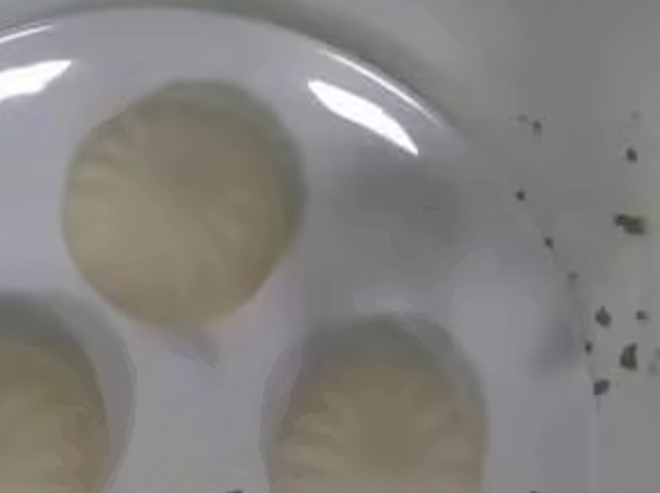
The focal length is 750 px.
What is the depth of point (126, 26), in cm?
26.3
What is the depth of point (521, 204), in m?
0.30
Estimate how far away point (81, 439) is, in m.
0.26
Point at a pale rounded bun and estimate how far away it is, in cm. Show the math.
Position in the image: (174, 211)
Opposite edges: (176, 85), (176, 322)
Apparent size = 322 - 85 = 237 px
Physical size ≈ 8.7 cm
Depth = focal length × physical size / apparent size = 750 × 8.7 / 237 = 27.5 cm
